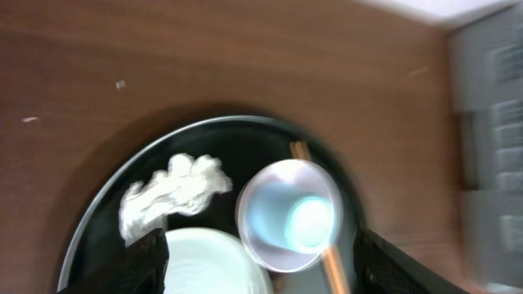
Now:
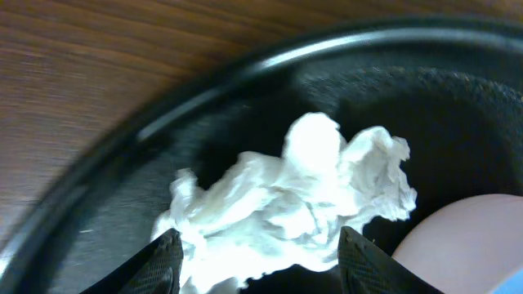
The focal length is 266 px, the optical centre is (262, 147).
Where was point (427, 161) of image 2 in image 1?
[250, 164]
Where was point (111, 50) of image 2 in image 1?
[122, 139]
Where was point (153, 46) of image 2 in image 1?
[138, 136]
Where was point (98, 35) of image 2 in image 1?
[118, 134]
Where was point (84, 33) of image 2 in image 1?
[112, 134]
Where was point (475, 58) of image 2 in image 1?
[253, 126]
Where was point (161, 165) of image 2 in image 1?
[144, 178]
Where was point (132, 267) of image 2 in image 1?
on the gripper
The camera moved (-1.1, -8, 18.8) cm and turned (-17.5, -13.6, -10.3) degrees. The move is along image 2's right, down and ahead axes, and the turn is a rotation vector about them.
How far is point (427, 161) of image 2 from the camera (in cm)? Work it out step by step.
Match in image 1: (250, 164)
Lens distortion: small
With the camera's turn undone = (250, 164) rotated by (17.5, 13.6, 10.3) degrees = (319, 84)
Parallax in x = 319 - 427 = -108 px
Pixels from centre = 319 - 262 = 57 px
Depth = (focal length × move right - pixels from centre × move ahead) / parallax = (266 × (-1.1) - 57 × 18.8) / (-108) = (-292.6 - 1071.6) / (-108) = -1364.2 / (-108) = 12.6 cm
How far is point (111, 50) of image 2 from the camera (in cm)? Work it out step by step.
Match in image 1: (122, 139)
Lens distortion: small
With the camera's turn undone = (122, 139) rotated by (17.5, 13.6, 10.3) degrees = (199, 39)
Parallax in x = 199 - 111 = 88 px
Pixels from centre = 199 - 262 = -63 px
Depth = (focal length × move right - pixels from centre × move ahead) / parallax = (266 × (-1.1) - (-63) × 18.8) / 88 = (-292.6 - (-1184.4)) / 88 = 891.8 / 88 = 10.1 cm
